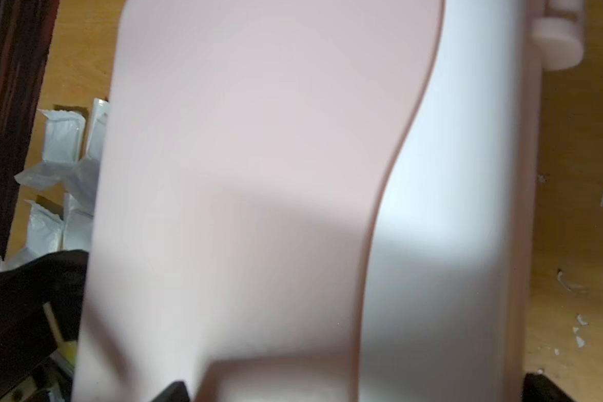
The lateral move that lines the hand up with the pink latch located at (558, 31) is 4.8 cm right.
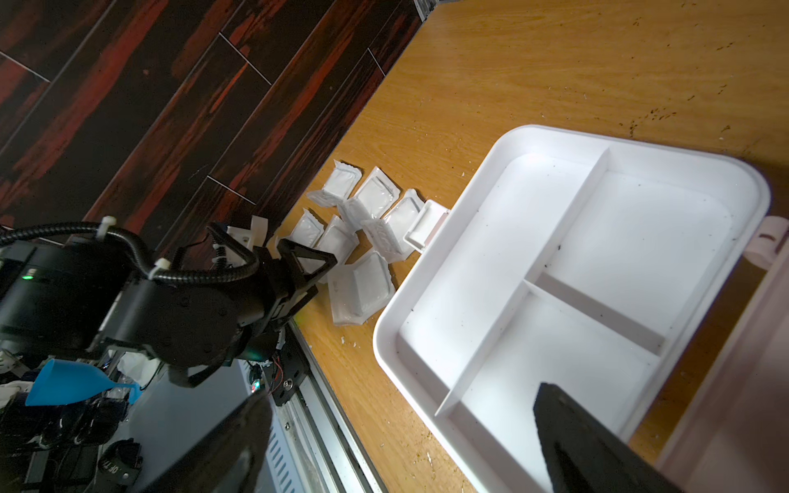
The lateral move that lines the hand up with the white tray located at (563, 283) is 10.9 cm right.
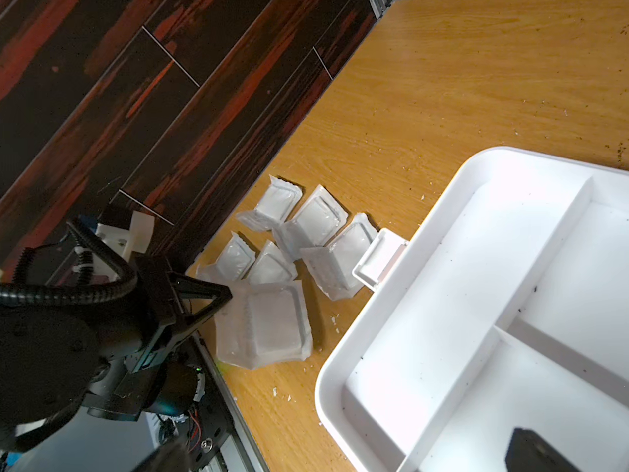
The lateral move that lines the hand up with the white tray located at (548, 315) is 11.8 cm right.
